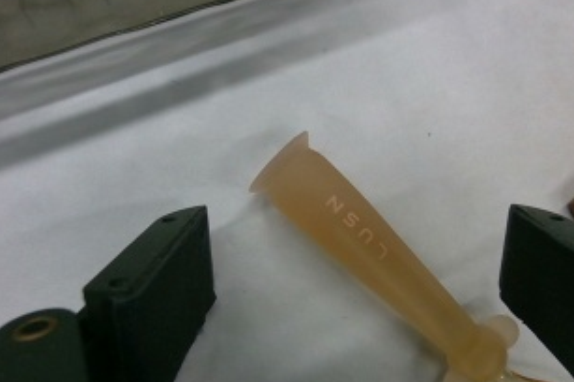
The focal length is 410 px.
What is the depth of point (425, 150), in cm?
12.3
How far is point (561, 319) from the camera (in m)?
0.077
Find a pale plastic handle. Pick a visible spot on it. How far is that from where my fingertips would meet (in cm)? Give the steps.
Where the fingertips would meet: at (359, 227), depth ~ 11.4 cm
Pale plastic handle: at (309, 191), depth ~ 10.0 cm
Ahead = object depth - fingertip depth = 10.0 - 11.4 = -1.4 cm
Right of the fingertips ~ -1.3 cm
Down from the fingertips ~ -1.0 cm
Straight-line distance = sqrt(ahead**2 + right**2 + down**2) = sqrt((-1.4)**2 + (-1.3)**2 + (-1.0)**2) = 2.2 cm
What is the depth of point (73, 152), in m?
0.106
